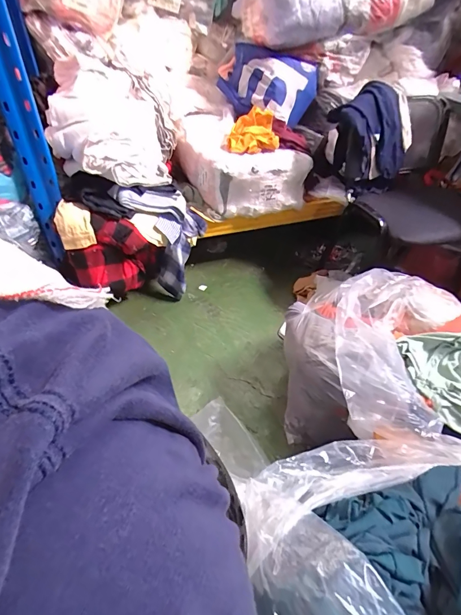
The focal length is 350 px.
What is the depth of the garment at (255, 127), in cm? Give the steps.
Edges: (225, 141), (279, 141)
Physical size ≈ 22.0 cm
Size in pixels = 279 − 225 = 54 px
Distance from the camera = focal length × physical size ÷ size in pixels = 350 × 22.0 ÷ 54 = 142.6 cm
